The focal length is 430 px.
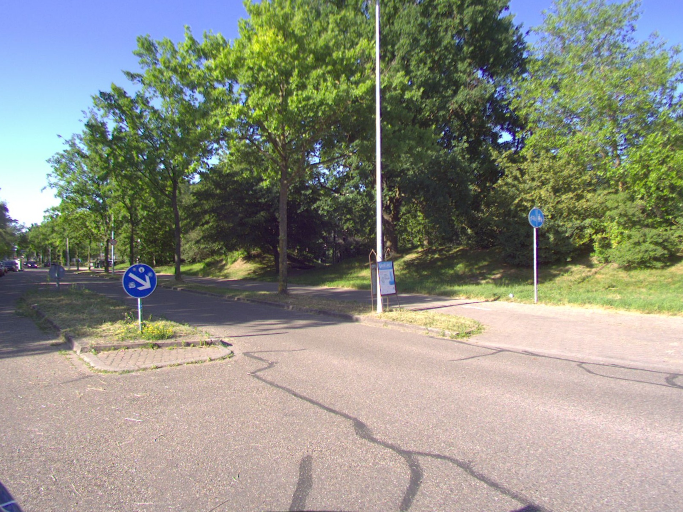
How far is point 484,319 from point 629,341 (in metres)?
2.90

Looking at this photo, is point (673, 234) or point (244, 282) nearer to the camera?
point (673, 234)

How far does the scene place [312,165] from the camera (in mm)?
17551

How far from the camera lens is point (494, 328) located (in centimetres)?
924

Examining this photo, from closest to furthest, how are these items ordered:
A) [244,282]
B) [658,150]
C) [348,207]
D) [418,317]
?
1. [418,317]
2. [658,150]
3. [348,207]
4. [244,282]

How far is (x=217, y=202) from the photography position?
2927 cm

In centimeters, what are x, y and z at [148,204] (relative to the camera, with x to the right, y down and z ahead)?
(-1709, -441, 3646)

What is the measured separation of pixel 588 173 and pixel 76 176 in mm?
43785

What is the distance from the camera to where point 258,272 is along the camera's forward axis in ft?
106

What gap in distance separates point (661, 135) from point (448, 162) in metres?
7.72

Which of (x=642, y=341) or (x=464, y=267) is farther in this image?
(x=464, y=267)

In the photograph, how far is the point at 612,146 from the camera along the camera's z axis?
20.7 metres

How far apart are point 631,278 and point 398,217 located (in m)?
14.7

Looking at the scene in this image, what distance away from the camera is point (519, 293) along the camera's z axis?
46.6ft

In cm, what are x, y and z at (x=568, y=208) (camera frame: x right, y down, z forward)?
(1013, -206, 1989)

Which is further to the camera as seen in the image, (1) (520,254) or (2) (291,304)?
(1) (520,254)

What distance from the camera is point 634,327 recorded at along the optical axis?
30.1 feet

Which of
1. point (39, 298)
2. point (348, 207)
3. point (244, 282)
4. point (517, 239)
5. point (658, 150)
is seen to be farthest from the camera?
point (244, 282)

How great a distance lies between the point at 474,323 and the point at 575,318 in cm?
264

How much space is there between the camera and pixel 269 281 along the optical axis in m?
25.1

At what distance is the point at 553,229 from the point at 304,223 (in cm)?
1507

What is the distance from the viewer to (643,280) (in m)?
16.7

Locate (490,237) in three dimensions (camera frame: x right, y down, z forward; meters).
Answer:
(8.26, -0.98, 24.45)
